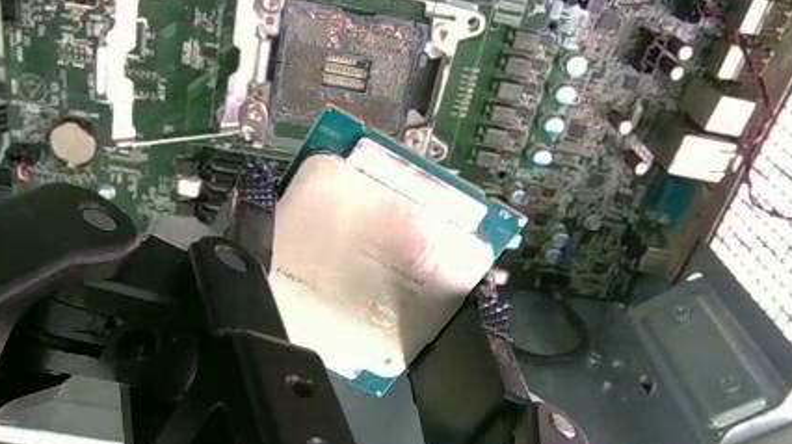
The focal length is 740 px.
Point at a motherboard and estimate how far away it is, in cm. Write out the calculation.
Location: (527, 26)
Opposite edges: (12, 88), (748, 88)
Size in the image = 748 - 12 = 736 px
Physical size ≈ 30.3 cm
Depth = focal length · physical size / size in the image = 740 · 30.3 / 736 = 30.5 cm
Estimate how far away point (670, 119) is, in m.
0.311
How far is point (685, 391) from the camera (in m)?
0.275
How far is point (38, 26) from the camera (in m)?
0.302
